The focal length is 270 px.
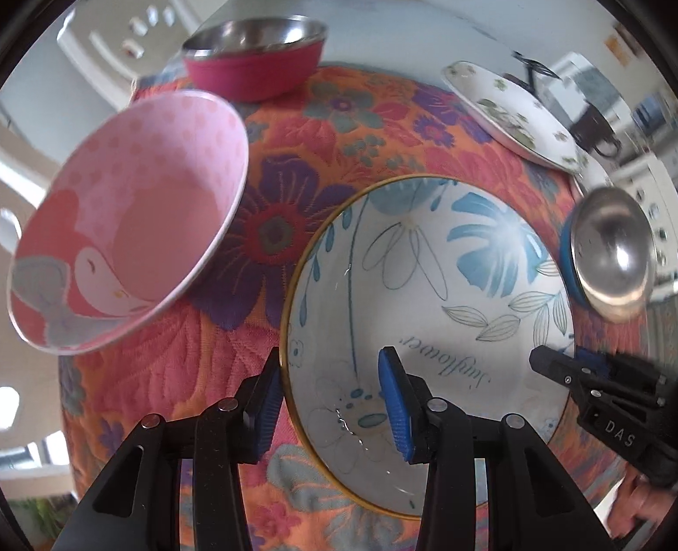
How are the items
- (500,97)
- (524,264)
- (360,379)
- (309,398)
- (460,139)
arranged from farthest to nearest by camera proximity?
1. (500,97)
2. (460,139)
3. (524,264)
4. (360,379)
5. (309,398)

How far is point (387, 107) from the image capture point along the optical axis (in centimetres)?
20.4

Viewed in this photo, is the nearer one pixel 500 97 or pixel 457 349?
pixel 457 349

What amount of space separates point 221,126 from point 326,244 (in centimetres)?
8.2

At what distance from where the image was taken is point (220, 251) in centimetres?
14.5

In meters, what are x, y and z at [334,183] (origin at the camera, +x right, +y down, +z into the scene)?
(-0.003, -0.061, 0.169)

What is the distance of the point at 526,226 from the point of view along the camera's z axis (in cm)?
15.7

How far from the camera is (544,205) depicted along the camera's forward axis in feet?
0.67

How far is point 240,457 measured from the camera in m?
0.06

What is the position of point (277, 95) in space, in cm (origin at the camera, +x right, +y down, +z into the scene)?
(-5.2, -15.7, 19.0)

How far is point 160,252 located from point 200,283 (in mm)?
36

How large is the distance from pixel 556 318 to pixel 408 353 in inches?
4.70

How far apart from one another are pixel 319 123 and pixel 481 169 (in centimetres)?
14.4

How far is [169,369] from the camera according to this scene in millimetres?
120

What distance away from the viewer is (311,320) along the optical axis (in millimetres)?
127

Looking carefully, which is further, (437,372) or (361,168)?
(361,168)

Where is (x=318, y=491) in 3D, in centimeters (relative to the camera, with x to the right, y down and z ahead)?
(-1.1, 12.0, 11.3)

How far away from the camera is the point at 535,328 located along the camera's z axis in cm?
15.1

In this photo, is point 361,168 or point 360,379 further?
point 361,168

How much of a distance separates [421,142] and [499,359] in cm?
17.6

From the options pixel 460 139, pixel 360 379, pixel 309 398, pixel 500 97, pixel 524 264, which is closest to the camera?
pixel 309 398

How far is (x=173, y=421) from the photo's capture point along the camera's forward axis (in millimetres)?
66

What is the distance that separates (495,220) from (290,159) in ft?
0.49
